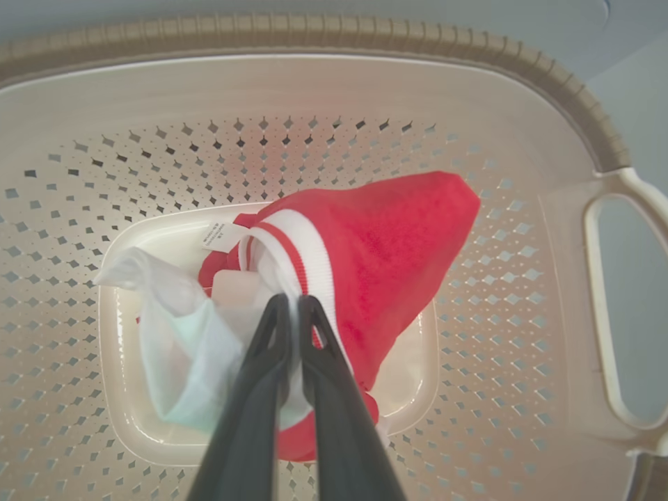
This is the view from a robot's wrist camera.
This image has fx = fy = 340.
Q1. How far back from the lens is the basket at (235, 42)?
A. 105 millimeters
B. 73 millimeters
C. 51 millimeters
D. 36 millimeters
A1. A

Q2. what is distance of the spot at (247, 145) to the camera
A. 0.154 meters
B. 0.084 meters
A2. A

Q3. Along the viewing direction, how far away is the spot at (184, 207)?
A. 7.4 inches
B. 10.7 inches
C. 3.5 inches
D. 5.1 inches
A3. A

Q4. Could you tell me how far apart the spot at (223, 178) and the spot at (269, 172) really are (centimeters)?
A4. 2.5 centimeters

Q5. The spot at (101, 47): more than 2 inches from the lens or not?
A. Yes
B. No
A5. A

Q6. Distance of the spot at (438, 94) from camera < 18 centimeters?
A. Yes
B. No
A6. A

